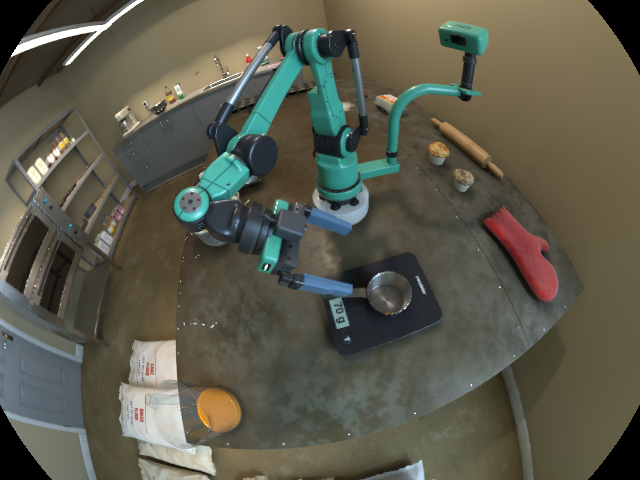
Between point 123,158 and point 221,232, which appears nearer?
point 221,232

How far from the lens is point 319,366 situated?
0.362m

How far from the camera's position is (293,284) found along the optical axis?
0.699ft

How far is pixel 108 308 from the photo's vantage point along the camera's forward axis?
141.3 centimetres

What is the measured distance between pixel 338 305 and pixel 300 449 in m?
1.051

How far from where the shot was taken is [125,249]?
6.071ft

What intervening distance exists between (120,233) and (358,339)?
3.263m

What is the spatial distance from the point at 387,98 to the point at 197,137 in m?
2.272

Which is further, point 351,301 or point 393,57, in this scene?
point 393,57

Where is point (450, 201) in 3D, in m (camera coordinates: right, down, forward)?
(0.372, -0.110, 0.535)

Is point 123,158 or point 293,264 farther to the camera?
point 123,158

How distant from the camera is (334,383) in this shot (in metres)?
0.339

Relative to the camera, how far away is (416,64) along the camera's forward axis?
892 mm

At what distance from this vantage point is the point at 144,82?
5.386 ft

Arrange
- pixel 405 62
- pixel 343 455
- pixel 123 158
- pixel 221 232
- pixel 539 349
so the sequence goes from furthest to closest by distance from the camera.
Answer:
pixel 123 158, pixel 405 62, pixel 343 455, pixel 539 349, pixel 221 232

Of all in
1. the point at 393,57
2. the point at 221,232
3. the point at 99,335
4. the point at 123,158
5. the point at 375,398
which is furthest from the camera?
the point at 123,158

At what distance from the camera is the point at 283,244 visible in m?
0.216

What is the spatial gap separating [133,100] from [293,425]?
3702 mm

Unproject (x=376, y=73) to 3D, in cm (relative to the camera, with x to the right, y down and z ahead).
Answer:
(46.6, -137.2, 137.8)

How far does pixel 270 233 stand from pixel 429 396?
1.296 feet

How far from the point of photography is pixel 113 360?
109.3 centimetres

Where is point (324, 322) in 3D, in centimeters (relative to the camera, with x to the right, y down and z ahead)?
(0.9, 16.4, 41.1)

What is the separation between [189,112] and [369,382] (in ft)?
9.069
